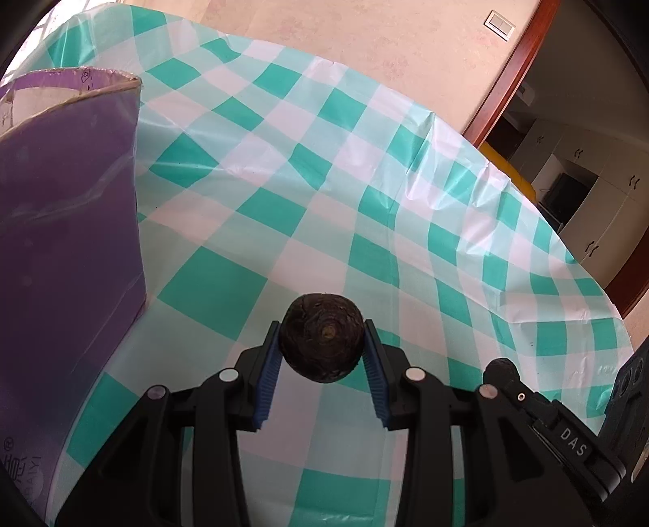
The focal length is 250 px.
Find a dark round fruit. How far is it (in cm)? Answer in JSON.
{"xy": [321, 330], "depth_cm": 10.7}
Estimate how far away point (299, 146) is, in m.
0.31
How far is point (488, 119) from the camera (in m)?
0.52
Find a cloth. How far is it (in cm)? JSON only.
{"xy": [287, 176], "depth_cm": 28.4}
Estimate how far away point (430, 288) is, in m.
0.26
